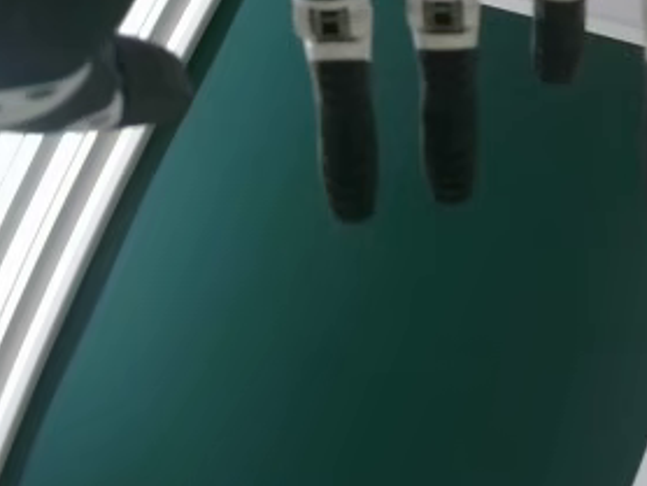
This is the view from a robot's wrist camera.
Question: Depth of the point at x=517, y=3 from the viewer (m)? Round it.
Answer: About 0.64 meters.

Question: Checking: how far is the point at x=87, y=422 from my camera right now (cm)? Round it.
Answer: Approximately 65 centimeters.

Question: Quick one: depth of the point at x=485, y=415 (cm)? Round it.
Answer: It's roughly 57 centimeters from the lens.

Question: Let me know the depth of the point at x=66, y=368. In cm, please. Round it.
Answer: 66 centimeters or so.

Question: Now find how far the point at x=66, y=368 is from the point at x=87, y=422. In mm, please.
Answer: 46 millimeters or so.

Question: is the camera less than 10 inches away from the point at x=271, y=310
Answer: No.

